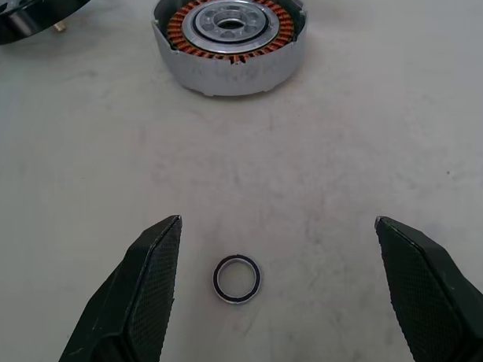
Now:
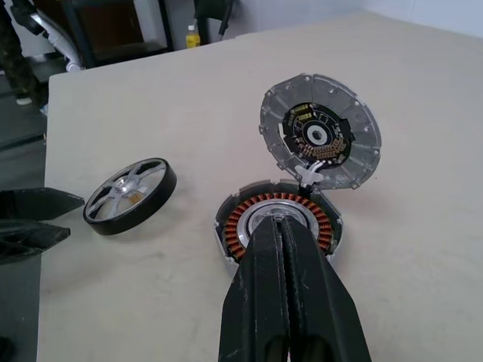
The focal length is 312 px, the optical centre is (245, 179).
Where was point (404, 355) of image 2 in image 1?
[368, 137]
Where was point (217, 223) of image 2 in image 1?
[156, 21]
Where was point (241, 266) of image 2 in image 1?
on the gripper
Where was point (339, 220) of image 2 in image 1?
[302, 12]
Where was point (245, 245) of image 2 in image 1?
[194, 43]
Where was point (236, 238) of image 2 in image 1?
[182, 37]
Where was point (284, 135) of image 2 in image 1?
out of view
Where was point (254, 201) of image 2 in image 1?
[200, 2]
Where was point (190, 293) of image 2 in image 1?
[134, 104]
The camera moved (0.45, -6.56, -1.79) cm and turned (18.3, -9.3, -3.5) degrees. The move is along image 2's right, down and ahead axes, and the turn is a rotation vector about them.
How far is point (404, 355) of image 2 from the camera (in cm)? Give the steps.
In image 1: (368, 137)
Lens distortion: small
Corrected for the turn = (368, 137) rotated by (-18.3, 9.3, 3.5) degrees = (433, 249)
Shift in y = 249 - 355 = -106 px
Pixels from centre = 249 - 179 = 70 px
Depth = (focal length * move down - pixels from centre * move ahead) / shift = (312 * (-6.56) - 70 * (-1.79)) / (-106) = (-2046.72 - (-125.3)) / (-106) = -1921.42 / (-106) = 18.1 cm
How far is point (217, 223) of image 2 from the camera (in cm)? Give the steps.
In image 1: (156, 21)
Lens distortion: small
Corrected for the turn = (156, 21) rotated by (-18.3, 9.3, 3.5) degrees = (221, 132)
Shift in y = 132 - 223 = -91 px
Pixels from centre = 132 - 179 = -47 px
Depth = (focal length * move down - pixels from centre * move ahead) / shift = (312 * (-6.56) - (-47) * (-1.79)) / (-91) = (-2046.72 - 84.13) / (-91) = -2130.85 / (-91) = 23.4 cm
